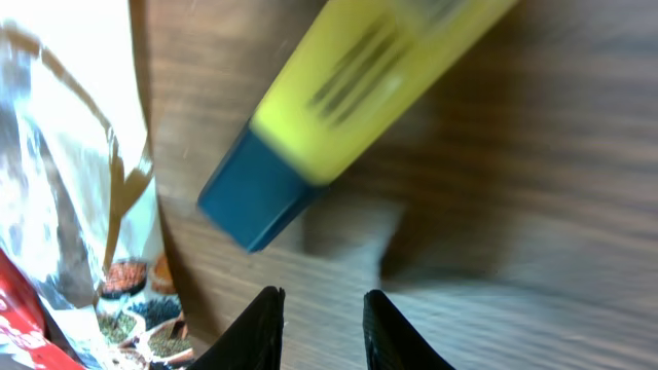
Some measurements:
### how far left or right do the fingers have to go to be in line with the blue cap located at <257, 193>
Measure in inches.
left: 0.7 inches

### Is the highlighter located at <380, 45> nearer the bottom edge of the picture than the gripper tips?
no

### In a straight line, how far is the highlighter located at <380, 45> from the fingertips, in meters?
approximately 0.070 meters

